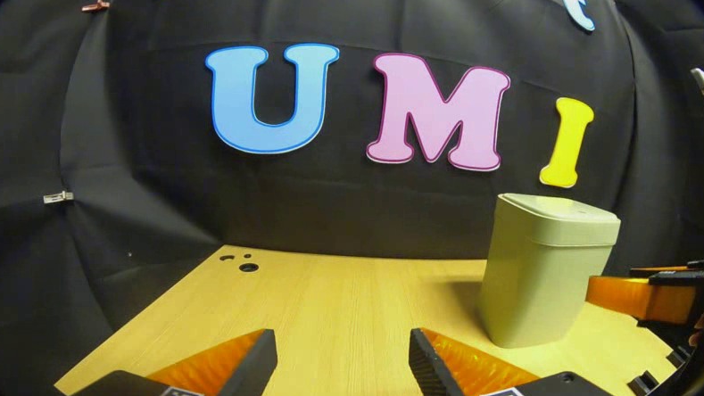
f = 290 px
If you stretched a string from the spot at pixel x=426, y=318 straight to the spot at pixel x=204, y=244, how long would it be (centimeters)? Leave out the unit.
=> 71
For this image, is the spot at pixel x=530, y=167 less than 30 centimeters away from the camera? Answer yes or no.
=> no
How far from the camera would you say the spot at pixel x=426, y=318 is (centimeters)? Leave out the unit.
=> 54
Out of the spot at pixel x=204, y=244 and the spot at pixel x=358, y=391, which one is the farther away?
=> spot at pixel x=204, y=244
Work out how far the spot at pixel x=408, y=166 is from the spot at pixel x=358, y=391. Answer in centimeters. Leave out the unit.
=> 58
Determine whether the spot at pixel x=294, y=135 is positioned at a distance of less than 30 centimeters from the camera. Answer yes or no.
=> no
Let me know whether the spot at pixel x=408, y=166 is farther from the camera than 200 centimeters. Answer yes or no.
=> no
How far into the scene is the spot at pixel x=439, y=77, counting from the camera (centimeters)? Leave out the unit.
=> 63
